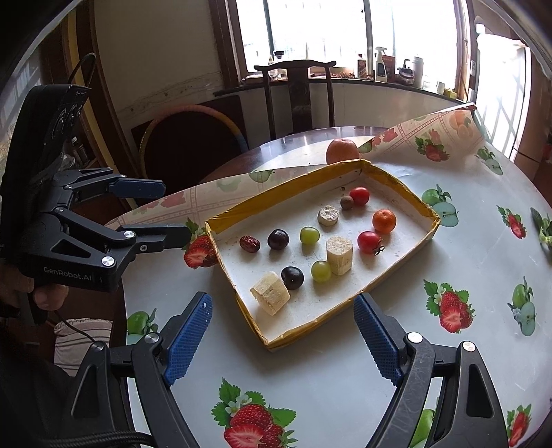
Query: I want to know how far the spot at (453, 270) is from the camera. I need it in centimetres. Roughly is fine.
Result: about 23 cm
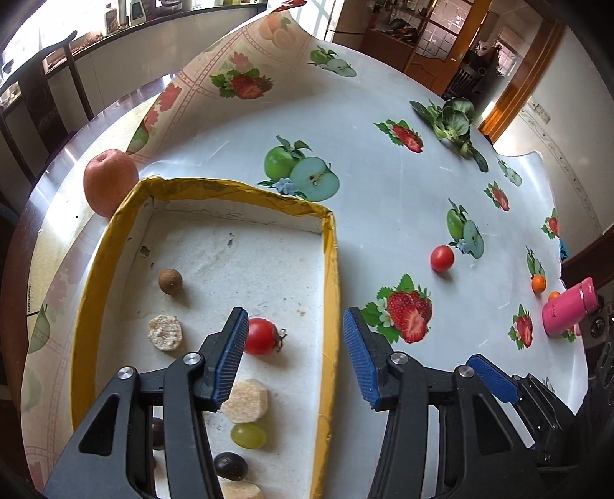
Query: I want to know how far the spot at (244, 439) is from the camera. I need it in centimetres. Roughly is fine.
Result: about 13 cm
